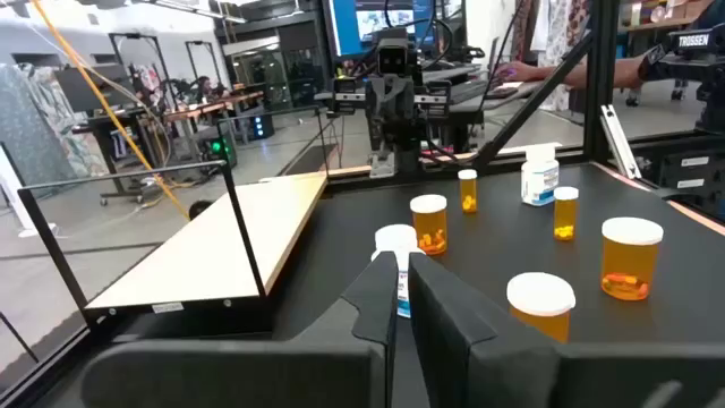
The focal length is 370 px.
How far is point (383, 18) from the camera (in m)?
1.380
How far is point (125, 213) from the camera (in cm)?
370.3
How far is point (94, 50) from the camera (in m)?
4.245
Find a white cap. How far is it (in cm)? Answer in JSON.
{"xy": [539, 294], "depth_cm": 26.3}
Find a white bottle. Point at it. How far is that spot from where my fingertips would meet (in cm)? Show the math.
Where the fingertips would meet: at (399, 272), depth ≈ 11.0 cm
White bottle: at (539, 169), depth ≈ 53.2 cm
Ahead = object depth − fingertip depth = 53.2 − 11.0 = 42.2 cm
Right of the fingertips ≈ 24.3 cm
Down from the fingertips ≈ -7.5 cm
Straight-line distance = √(ahead² + right² + down²) = √(42.2² + 24.3² + (-7.5)²) = 49.3 cm
